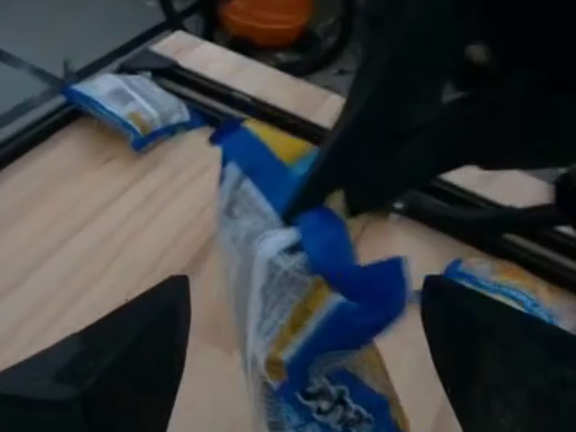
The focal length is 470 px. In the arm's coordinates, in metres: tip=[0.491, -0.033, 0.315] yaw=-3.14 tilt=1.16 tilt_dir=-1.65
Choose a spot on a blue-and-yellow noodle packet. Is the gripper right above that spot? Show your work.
Blue-and-yellow noodle packet: at (317, 301)
Where the gripper would land: (283, 374)
Error right in the picture ≈ 0.005 m
Error up in the picture ≈ 0.011 m
Picture right, in the arm's axes = (cos(yaw), sin(yaw)) = (cos(-3.14), sin(-3.14)) = (-1.000, -0.002)
Picture up, in the arm's axes = (-sin(yaw), cos(yaw)) = (0.002, -1.000)
Move = error right × picture right + error up × picture up = 0.005 × (-1.000, -0.002) + 0.011 × (0.002, -1.000) = (-0.005, -0.011) m
Goal = tip + move = (0.491, -0.033) + (-0.005, -0.011) = (0.486, -0.044) m
Distance to move = √((-0.005)² + (-0.011)²) = 0.012 m
Lined up (within 0.02 m)? 0.012 < 0.02, so yes
